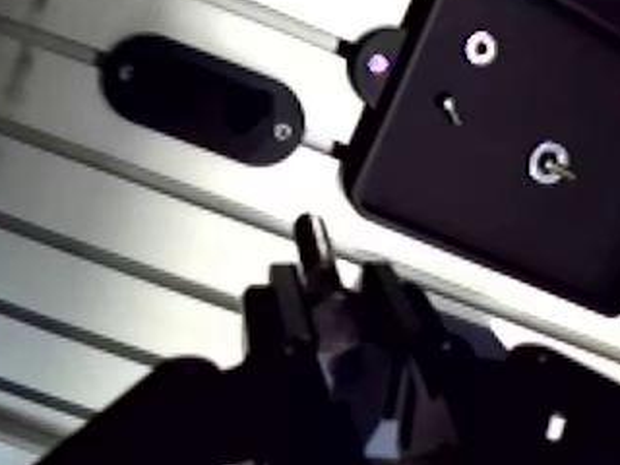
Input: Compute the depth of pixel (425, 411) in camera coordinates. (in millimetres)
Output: The camera is 131 millimetres from pixel (425, 411).
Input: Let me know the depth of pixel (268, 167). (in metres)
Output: That's 0.37 metres.
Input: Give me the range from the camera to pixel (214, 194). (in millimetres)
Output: It's 388 millimetres away.
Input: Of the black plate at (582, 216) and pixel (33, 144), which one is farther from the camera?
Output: The black plate at (582, 216) is deeper.
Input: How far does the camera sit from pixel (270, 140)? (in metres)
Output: I'd say 0.37 metres.
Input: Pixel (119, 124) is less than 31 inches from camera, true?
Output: Yes.
